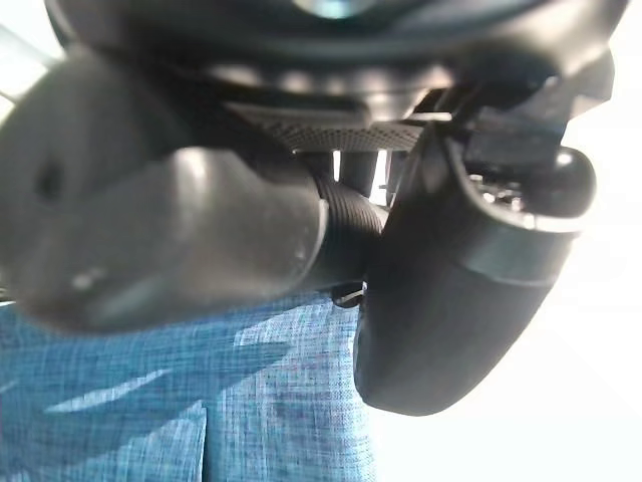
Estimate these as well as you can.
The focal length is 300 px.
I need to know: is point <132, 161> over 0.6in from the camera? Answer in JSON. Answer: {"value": true}
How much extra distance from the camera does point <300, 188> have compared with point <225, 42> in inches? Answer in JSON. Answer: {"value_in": 1}
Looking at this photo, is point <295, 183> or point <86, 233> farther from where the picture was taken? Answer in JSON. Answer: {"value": "point <295, 183>"}
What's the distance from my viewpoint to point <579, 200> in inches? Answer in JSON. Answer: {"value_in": 2}
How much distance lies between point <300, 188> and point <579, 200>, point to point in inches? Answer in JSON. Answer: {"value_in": 2}
